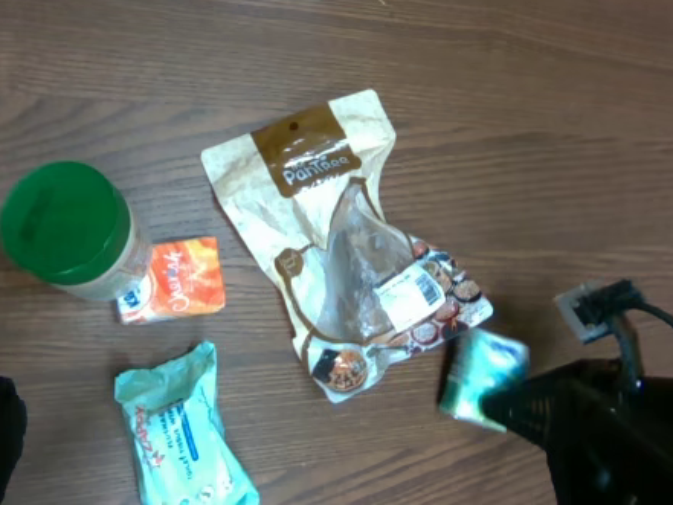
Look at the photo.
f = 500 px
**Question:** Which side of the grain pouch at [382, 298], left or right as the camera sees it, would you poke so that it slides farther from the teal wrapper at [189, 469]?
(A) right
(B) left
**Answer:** (B) left

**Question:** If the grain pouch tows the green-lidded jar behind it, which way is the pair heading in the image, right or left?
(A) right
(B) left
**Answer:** (A) right

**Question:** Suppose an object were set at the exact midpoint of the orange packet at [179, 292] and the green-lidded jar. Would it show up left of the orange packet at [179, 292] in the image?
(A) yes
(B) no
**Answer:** (A) yes

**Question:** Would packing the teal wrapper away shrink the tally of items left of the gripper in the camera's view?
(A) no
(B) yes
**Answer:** (B) yes

